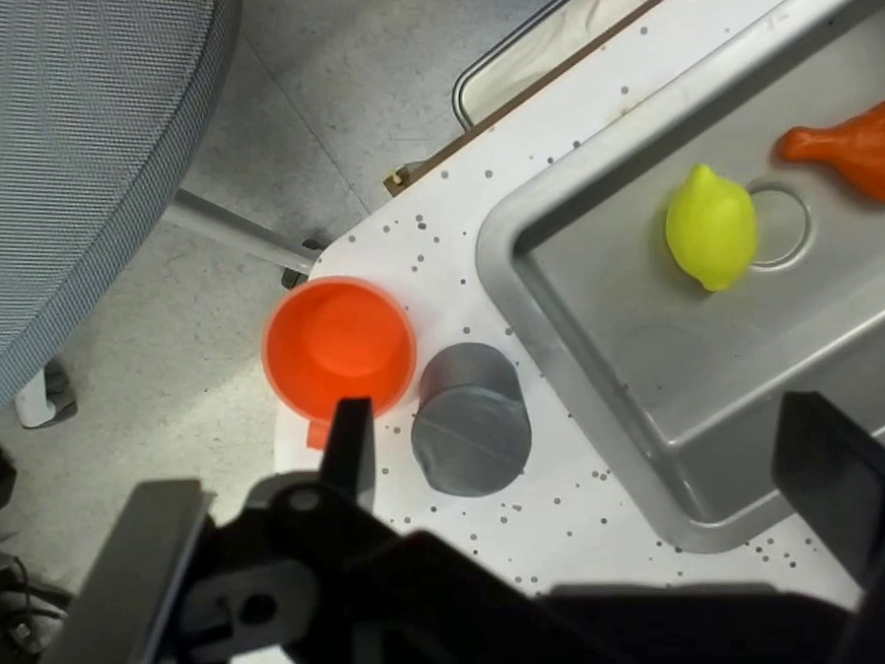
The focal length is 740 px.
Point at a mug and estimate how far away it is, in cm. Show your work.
Position in the image: (338, 347)
Opposite edges: (274, 391), (401, 312)
Size in pixels = √((401 - 274)² + (391 - 312)²) = 150 px
Actual size ≈ 6.3 cm
Distance = focal length · actual size / size in pixels = 740 · 6.3 / 150 = 31.1 cm
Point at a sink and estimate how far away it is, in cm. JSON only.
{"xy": [586, 383], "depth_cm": 31.6}
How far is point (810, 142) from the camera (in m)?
0.343
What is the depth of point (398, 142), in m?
0.829
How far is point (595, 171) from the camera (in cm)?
29.6
